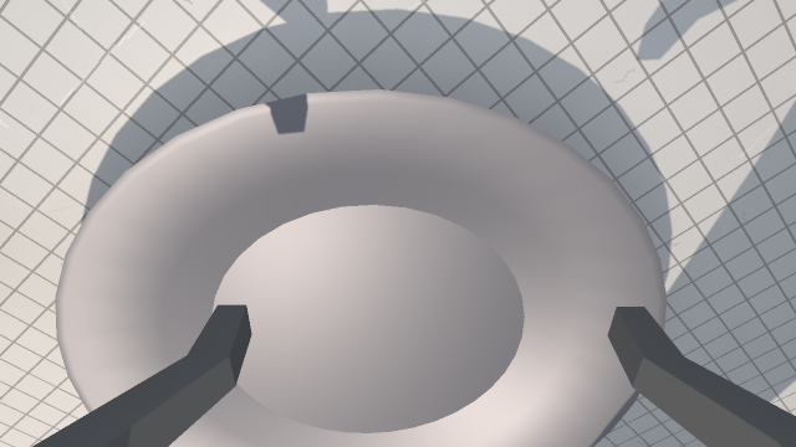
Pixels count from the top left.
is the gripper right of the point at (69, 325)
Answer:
yes
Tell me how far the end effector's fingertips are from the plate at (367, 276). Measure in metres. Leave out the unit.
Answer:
0.076
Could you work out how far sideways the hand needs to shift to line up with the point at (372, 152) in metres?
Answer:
0.015 left
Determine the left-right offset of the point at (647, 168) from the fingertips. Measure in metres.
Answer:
0.079 right
